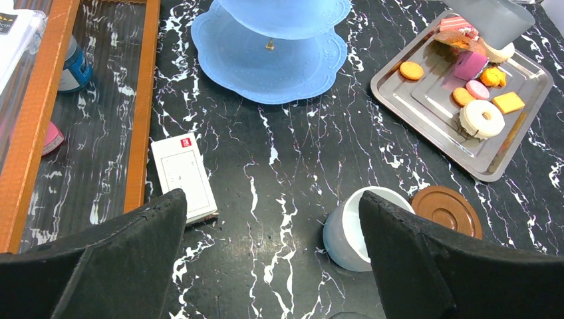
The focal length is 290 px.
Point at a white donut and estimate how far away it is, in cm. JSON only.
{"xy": [482, 122], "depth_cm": 46.5}
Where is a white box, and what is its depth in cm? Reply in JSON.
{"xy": [181, 171], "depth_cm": 35.3}
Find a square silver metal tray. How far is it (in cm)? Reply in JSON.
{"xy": [420, 100], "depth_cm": 50.7}
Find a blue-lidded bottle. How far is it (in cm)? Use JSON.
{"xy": [77, 68], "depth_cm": 37.3}
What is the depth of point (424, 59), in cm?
55.2
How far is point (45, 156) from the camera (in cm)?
36.8
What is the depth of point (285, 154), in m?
0.424
